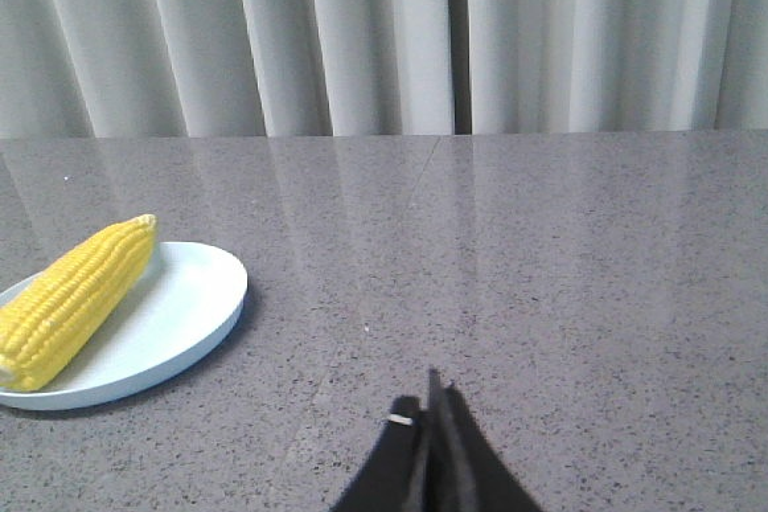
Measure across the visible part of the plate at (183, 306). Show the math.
True size: about 16.3 cm
Edges: (61, 409), (232, 254)
Size in the image = sqrt((232 - 61)^2 + (409 - 254)^2) = 231 px
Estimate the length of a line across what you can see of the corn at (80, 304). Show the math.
True size: about 5.1 cm
Edges: (46, 270), (100, 323)
Size in the image = sqrt((100 - 46)^2 + (323 - 270)^2) = 76 px
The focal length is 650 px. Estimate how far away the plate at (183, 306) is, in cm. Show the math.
Distance from the camera = focal length * true size / size in the image = 650 * 16.3 / 231 = 45.9 cm
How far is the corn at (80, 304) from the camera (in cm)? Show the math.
Distance from the camera = focal length * true size / size in the image = 650 * 5.1 / 76 = 43.6 cm
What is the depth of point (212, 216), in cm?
61.9
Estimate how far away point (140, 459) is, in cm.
34.4
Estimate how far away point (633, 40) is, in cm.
71.5
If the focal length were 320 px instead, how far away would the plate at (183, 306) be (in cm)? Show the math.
Distance from the camera = focal length * true size / size in the image = 320 * 16.3 / 231 = 22.6 cm
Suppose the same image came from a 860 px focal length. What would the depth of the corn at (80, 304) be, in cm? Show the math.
Distance from the camera = focal length * true size / size in the image = 860 * 5.1 / 76 = 57.7 cm
